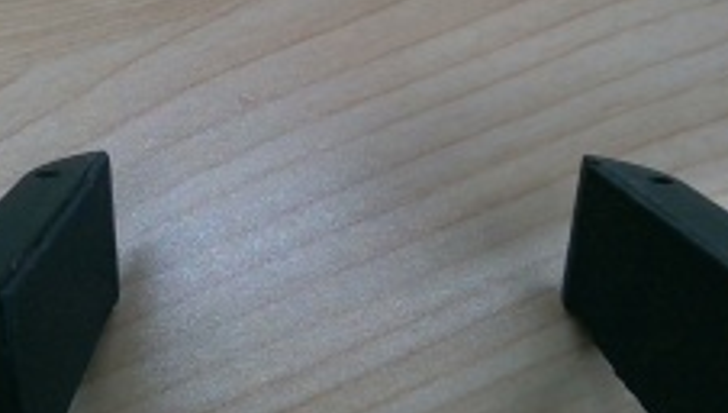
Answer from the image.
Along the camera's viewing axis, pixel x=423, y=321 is 11.0 cm out.
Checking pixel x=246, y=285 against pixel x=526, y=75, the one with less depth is pixel x=246, y=285.
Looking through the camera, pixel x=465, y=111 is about 12.6 cm away.
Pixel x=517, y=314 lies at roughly 11.2 cm from the camera.
